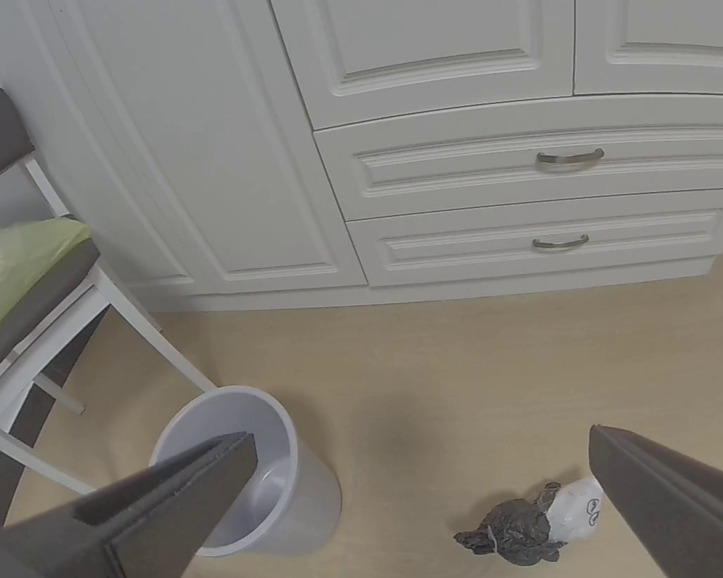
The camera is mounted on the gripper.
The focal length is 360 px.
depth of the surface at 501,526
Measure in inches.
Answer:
around 16.3 in
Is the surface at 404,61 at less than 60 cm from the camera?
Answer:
yes
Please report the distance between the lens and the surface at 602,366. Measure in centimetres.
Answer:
around 59.2 cm
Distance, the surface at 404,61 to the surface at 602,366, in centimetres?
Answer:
around 63.4 cm
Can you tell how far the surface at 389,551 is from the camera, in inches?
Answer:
around 20.0 in
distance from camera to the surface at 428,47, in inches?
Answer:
around 16.2 in
